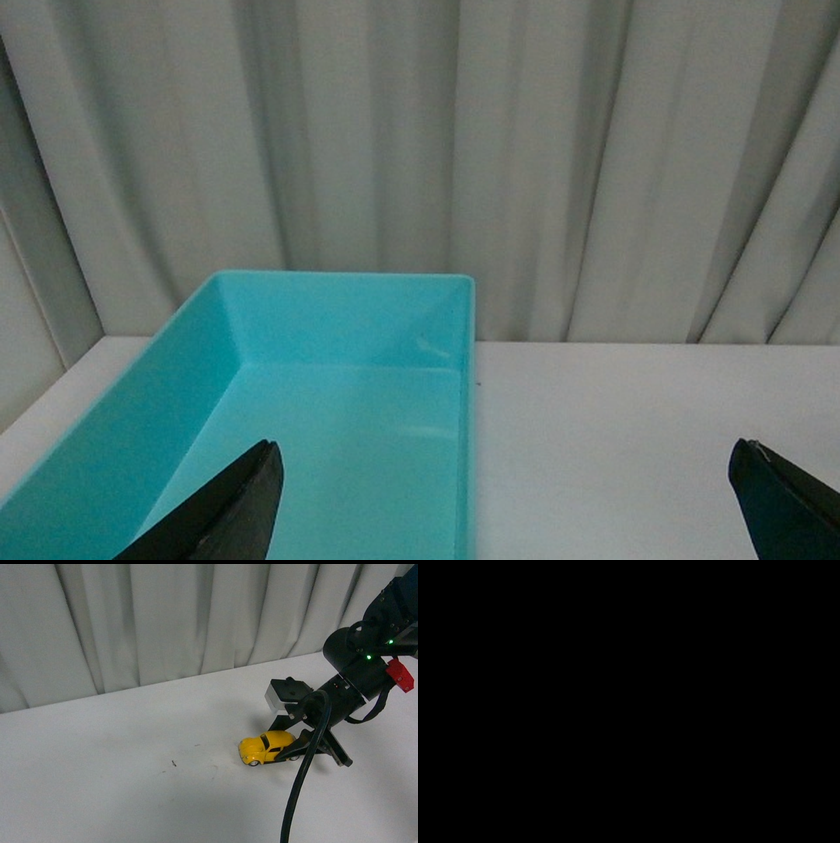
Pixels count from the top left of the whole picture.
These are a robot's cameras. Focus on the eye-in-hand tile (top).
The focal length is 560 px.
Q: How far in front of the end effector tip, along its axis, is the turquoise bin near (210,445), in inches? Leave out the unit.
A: 10.8
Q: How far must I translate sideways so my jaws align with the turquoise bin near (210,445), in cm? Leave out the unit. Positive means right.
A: -20.6
